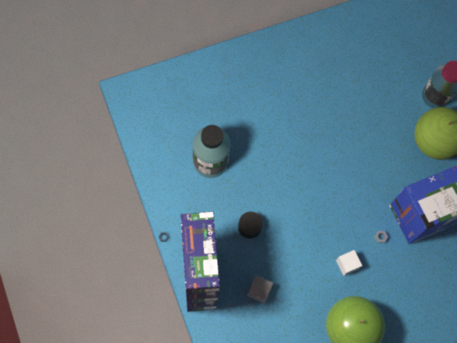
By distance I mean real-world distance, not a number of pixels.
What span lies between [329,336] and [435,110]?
0.363 m

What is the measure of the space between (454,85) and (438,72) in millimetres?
30

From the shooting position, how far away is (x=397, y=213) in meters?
1.142

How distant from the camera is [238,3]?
2235 mm

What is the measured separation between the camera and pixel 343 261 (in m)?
1.109

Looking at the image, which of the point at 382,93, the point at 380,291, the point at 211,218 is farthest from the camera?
the point at 382,93

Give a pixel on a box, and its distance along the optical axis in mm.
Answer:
(200, 261), 939 mm

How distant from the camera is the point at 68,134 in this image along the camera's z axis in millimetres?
2089

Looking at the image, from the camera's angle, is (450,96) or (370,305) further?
(450,96)

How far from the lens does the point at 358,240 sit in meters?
1.145

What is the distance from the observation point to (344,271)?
3.651 feet

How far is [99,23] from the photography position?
2.196 metres

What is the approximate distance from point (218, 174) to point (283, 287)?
0.189 meters

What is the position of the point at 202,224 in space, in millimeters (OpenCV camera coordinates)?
(-31, 64, 953)

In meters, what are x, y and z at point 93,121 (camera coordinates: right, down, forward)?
(-0.358, -0.134, 2.104)

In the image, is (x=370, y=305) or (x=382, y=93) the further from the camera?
(x=382, y=93)

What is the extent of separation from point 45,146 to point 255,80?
100.7cm

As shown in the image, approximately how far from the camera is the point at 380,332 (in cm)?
104.5
